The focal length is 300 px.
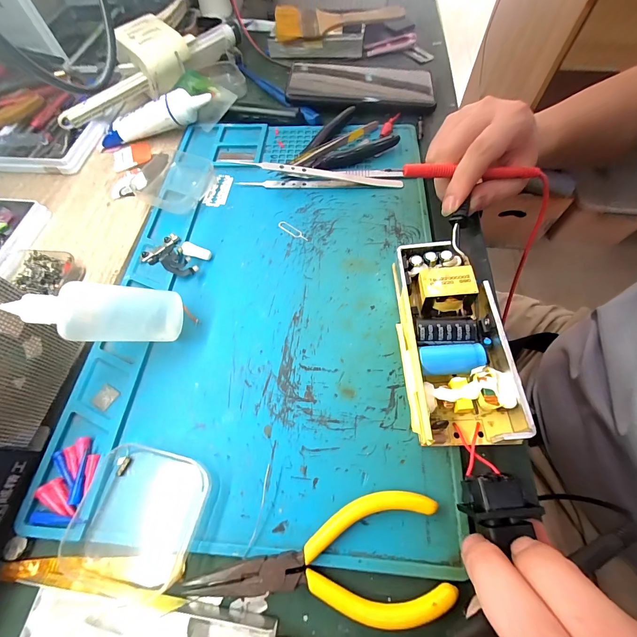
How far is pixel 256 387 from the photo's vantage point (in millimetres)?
201

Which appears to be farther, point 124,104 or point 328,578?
point 124,104

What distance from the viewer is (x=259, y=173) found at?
28.9cm

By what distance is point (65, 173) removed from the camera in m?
0.32

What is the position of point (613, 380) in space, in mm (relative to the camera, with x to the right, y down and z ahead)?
(266, 56, 271)

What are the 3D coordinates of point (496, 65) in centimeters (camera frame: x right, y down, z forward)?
(52.6, -74.8, 88.8)

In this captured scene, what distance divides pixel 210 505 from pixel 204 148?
330 mm

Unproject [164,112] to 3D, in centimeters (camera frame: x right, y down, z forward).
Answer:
(-16.0, -21.4, 31.2)

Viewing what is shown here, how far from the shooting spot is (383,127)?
1.024 feet

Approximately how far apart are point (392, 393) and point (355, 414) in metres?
0.03

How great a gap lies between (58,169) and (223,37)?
26.0cm

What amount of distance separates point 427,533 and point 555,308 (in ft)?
1.55

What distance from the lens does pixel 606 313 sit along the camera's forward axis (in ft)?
1.02

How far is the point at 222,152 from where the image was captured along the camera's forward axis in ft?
1.03

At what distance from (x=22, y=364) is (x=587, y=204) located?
55.45 inches

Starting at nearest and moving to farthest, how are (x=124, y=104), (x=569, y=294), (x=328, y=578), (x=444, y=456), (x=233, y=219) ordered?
(x=328, y=578) → (x=444, y=456) → (x=233, y=219) → (x=124, y=104) → (x=569, y=294)

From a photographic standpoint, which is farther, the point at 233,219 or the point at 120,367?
the point at 233,219

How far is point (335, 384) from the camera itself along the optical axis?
199mm

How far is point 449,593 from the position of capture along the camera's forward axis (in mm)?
145

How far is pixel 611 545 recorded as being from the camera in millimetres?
138

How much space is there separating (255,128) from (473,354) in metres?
0.32

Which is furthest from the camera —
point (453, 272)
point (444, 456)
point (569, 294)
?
point (569, 294)
